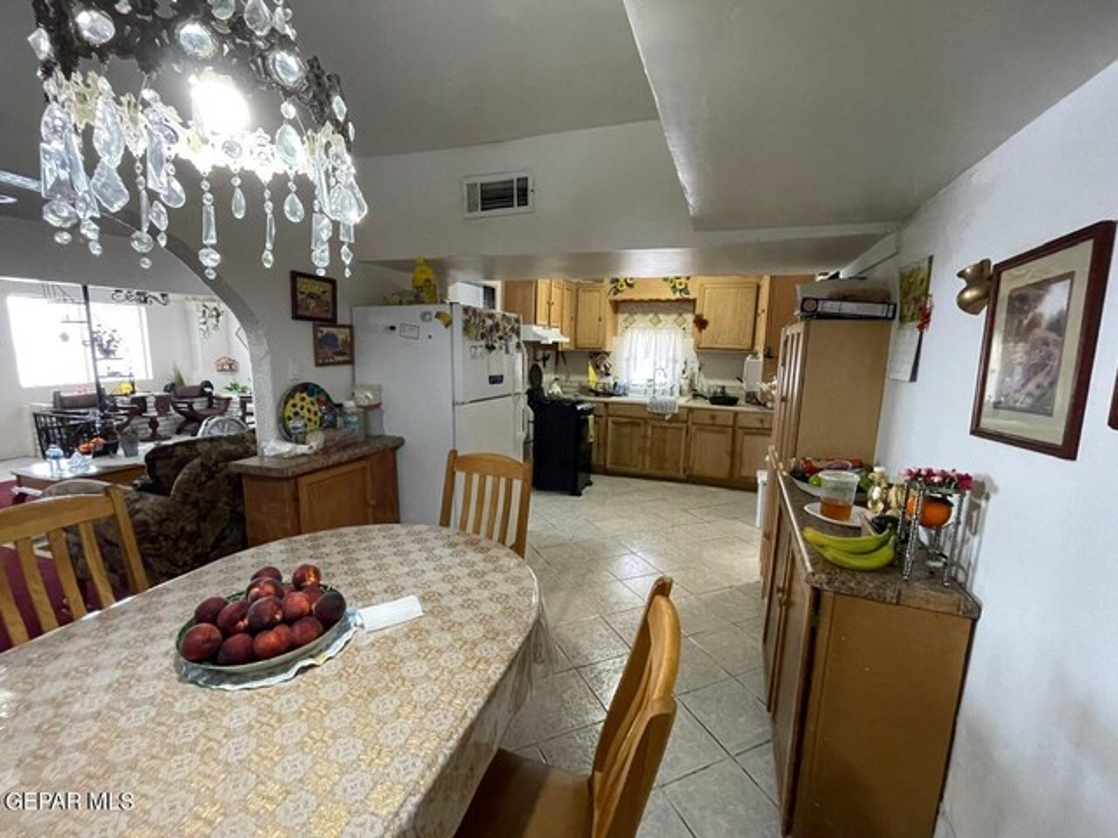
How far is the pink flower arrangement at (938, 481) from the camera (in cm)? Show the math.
Endpoints: (904, 472), (973, 483)
True size ≈ 18.0 cm
Size in pixels = √((973 - 904)² + (483 - 472)²) = 70 px
Focal length ≈ 460 px
Distance = focal length × true size / size in pixels = 460 × 18.0 / 70 = 118.3 cm
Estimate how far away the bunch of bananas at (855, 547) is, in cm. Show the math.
Endpoints: (805, 541), (895, 545)
True size ≈ 24.4 cm
Size in pixels = √((895 - 805)² + (545 - 541)²) = 90 px
Distance = focal length × true size / size in pixels = 460 × 24.4 / 90 = 124.7 cm
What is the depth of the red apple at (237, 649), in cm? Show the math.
Endpoints: (217, 652), (254, 652)
True size ≈ 7.4 cm
Size in pixels = 254 - 217 = 37 px
Distance = focal length × true size / size in pixels = 460 × 7.4 / 37 = 92.0 cm
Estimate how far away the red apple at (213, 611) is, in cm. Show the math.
Endpoints: (194, 623), (227, 600)
True size ≈ 8.9 cm
Size in pixels = √((227 - 194)² + (623 - 600)²) = 40 px
Distance = focal length × true size / size in pixels = 460 × 8.9 / 40 = 102.3 cm
